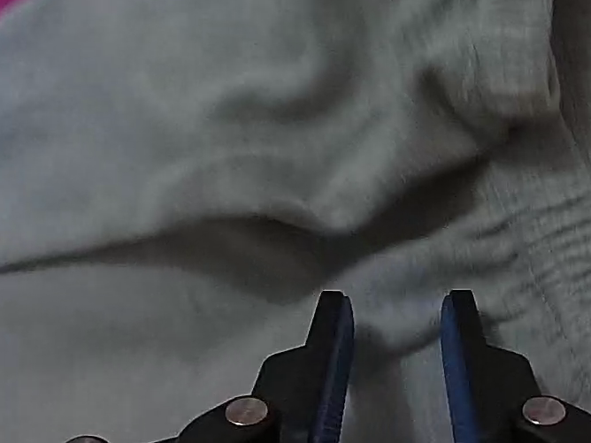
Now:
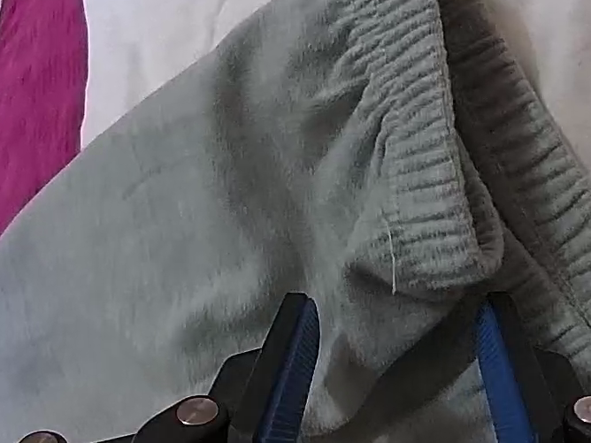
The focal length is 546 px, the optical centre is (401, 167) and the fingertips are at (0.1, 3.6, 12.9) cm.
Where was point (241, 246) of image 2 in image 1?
[305, 40]
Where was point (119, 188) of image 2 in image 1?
out of view
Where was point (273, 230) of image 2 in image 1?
[340, 36]
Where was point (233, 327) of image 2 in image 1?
[272, 111]
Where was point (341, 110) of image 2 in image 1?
out of view
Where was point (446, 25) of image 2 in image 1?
out of view
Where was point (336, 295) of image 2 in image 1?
[391, 105]
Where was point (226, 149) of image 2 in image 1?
out of view
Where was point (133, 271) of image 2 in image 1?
[173, 45]
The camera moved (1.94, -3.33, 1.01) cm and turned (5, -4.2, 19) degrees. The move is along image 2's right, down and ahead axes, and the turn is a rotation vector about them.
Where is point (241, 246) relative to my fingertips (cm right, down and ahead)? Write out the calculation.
Same point in image 1: (305, 40)
Lens distortion: small
Without the rotation = (305, 40) rotated by (-5, 4.2, -19) degrees = (319, 120)
Shift in y = 120 - 246 = -126 px
Pixels from centre = 120 - 167 = -47 px
Depth = (focal length * move down - pixels from centre * move ahead) / shift = (546 * (-3.33) - (-47) * 1.01) / (-126) = (-1818.18 - (-47.47)) / (-126) = -1770.71 / (-126) = 14.1 cm
Right of the camera ≈ -4.3 cm
Down from the camera ≈ 2.1 cm
From the fingertips = (right, down, depth) - fingertips = (-4.3, 2.1, 14.1) - (0.1, 3.6, 12.9) = (-4.4, -1.5, 1.2) cm
Is that point where the fingertips would close? maybe
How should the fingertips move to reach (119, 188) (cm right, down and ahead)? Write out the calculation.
Same point in image 1: out of view, so can't triangulate
Estimated depth ≈ 16.1 cm
Right of the camera ≈ -9.2 cm
Down from the camera ≈ 0.7 cm
From the fingertips = (right, down, depth) - fingertips = (-9.2, 0.7, 16.1) - (0.1, 3.6, 12.9) = (-9.3, -2.9, 3.2) cm
Is that point where the fingertips would close? no
